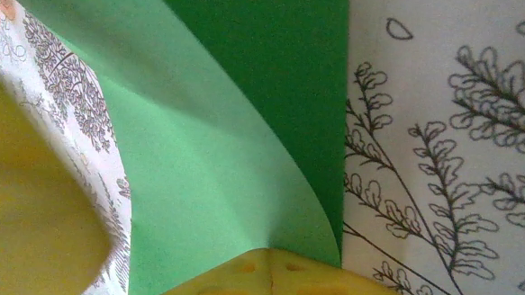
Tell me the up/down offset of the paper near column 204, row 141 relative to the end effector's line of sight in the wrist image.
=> 1.2 inches up
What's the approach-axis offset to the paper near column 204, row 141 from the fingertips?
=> 0.4 inches
